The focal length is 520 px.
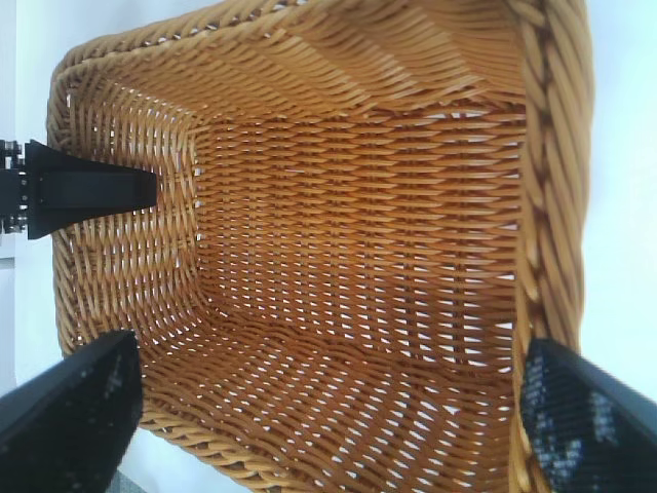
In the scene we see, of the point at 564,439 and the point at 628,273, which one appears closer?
the point at 564,439

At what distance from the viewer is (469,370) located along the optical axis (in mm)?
272

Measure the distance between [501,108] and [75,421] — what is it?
0.226 meters

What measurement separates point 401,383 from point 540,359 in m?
0.172

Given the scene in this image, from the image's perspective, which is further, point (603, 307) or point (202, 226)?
point (202, 226)

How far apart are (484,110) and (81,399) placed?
0.728ft

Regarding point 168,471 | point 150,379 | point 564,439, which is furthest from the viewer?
point 168,471

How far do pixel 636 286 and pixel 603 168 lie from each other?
56 mm

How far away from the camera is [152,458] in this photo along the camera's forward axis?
50.4 centimetres

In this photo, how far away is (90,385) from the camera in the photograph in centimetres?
9.7

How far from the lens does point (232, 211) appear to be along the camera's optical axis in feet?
1.189

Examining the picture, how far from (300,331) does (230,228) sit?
8.9cm

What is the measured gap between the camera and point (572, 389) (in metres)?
0.100

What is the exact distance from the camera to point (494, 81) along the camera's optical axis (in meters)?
0.223

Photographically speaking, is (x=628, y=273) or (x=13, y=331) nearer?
(x=628, y=273)

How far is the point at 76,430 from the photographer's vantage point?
0.305 feet

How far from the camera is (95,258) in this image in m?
0.313

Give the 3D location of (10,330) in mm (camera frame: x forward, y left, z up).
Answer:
(687, 421, -114)

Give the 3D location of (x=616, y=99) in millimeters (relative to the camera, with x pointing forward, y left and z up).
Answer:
(240, -128, 65)

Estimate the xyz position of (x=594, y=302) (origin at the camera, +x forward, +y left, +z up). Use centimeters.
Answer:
(25.1, -12.4, -2.9)

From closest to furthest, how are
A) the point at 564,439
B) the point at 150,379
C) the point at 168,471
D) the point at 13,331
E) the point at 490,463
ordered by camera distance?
the point at 564,439, the point at 490,463, the point at 150,379, the point at 168,471, the point at 13,331

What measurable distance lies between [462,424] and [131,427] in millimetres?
171

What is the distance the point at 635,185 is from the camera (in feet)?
0.783
